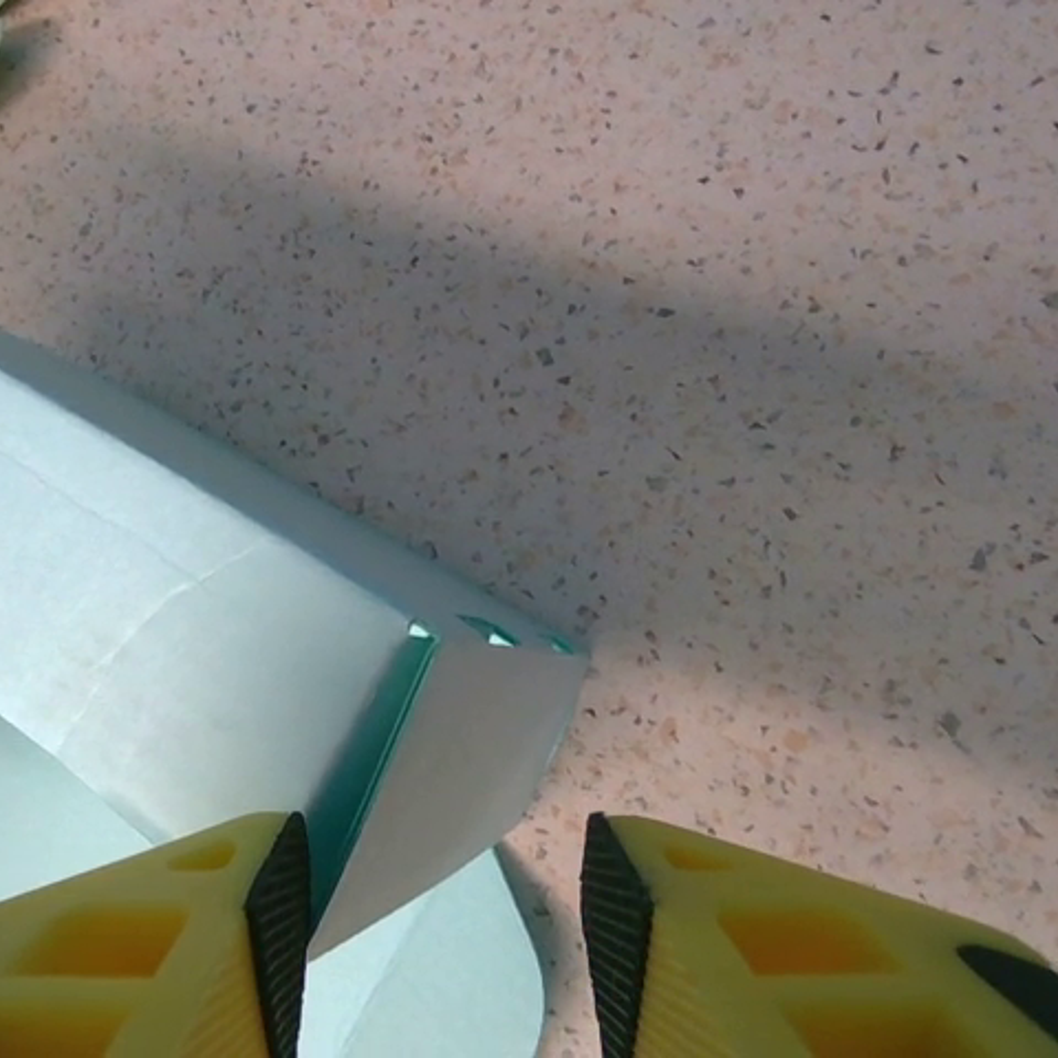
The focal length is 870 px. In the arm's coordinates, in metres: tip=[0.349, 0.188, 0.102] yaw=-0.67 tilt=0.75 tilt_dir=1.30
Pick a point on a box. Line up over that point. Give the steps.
Box: at (56, 574)
Going straight down, the gripper lands at: (598, 796)
Offset right in the image: about -0.049 m
Offset up in the image: about 0.033 m
Image right, in the arm's axes = (cos(yaw), sin(yaw)) = (cos(-0.67), sin(-0.67)) = (0.784, -0.621)
Image up, in the arm's axes = (-sin(yaw), cos(yaw)) = (0.621, 0.784)
Move = offset right * image right + offset up * image up = -0.049 * (0.784, -0.621) + 0.033 * (0.621, 0.784) = (-0.018, 0.056) m
New position = tip + move = (0.349, 0.188) + (-0.018, 0.056) = (0.331, 0.244) m
Distance to move = sqrt((-0.018)^2 + 0.056^2) = 0.059 m
Lined up to begin with (within 0.02 m)? 0.059 >= 0.02, so no
